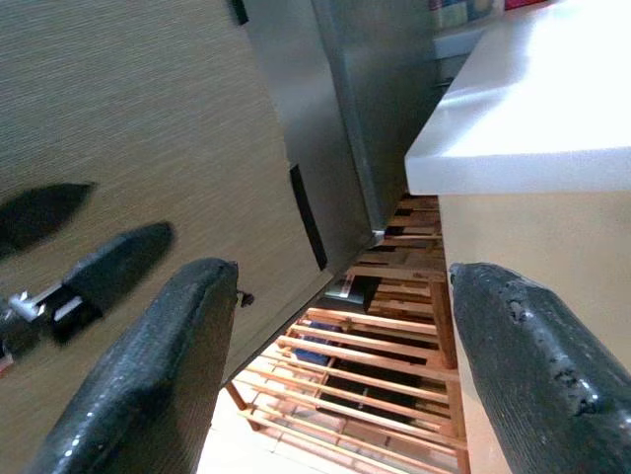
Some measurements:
| front-most of point (392, 225), point (329, 273) | point (329, 273) |
| front-most of point (464, 234), point (606, 135) | point (606, 135) |
| front-most of point (600, 200), point (241, 145) | point (600, 200) |
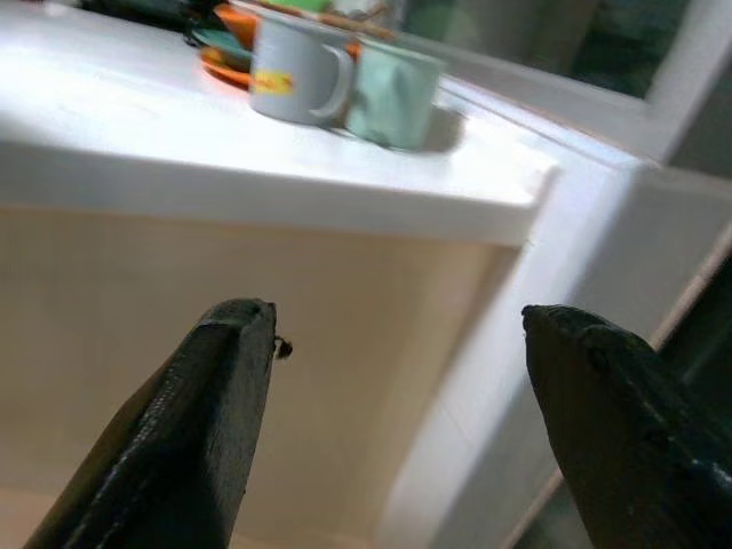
| front-most of point (297, 32), point (237, 20) | point (297, 32) |
| front-most of point (400, 105), point (413, 467) | point (400, 105) |
| front-most of point (158, 448), point (201, 180) | point (158, 448) |
